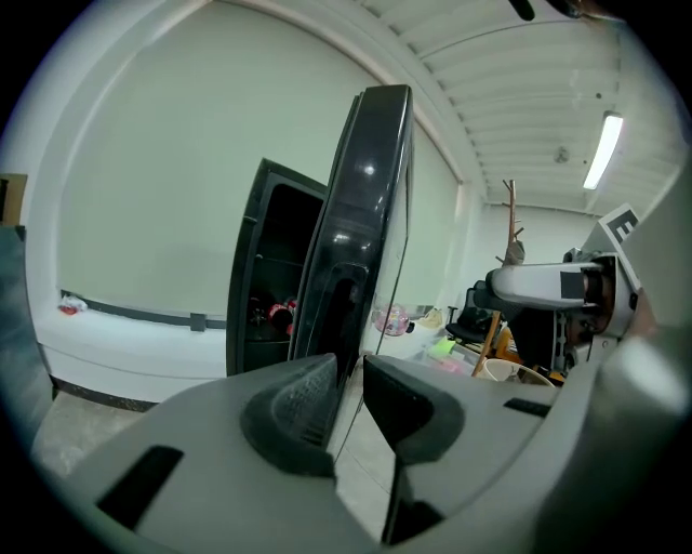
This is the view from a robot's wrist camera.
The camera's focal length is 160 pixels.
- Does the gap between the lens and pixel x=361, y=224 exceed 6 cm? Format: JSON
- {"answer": true}
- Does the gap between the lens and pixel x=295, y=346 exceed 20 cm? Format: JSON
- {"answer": false}
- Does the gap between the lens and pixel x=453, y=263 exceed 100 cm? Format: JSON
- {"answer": true}
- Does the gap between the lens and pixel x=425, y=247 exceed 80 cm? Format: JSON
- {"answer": true}
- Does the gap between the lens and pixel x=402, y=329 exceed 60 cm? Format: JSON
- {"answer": true}
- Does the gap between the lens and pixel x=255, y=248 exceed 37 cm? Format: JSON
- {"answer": false}
